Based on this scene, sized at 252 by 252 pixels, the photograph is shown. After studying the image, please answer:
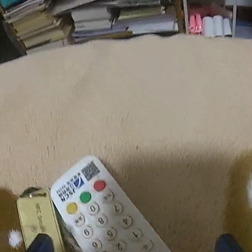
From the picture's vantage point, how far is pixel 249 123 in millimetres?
167

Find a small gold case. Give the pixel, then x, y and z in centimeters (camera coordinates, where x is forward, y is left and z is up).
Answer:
[40,224], at (14.3, 6.0, -6.5)

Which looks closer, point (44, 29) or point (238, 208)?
point (238, 208)

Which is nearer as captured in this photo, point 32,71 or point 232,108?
point 232,108

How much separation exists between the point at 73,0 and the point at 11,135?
0.80 meters

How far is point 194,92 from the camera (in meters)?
0.20

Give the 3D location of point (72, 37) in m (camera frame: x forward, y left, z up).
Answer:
(0.933, 0.222, 0.382)

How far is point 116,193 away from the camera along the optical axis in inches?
5.50

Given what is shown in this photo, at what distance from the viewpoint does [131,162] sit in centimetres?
16.8

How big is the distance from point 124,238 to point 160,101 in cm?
11.9

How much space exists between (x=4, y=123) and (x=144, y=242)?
0.20 metres

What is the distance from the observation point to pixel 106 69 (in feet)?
0.81

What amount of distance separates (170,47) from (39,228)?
22.1 centimetres

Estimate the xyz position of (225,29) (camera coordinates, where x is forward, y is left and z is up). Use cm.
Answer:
(81.8, -37.8, 39.5)

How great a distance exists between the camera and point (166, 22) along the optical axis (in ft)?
2.86

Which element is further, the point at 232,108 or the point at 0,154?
the point at 0,154

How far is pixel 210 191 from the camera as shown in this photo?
0.14 metres

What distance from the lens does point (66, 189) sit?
0.15m
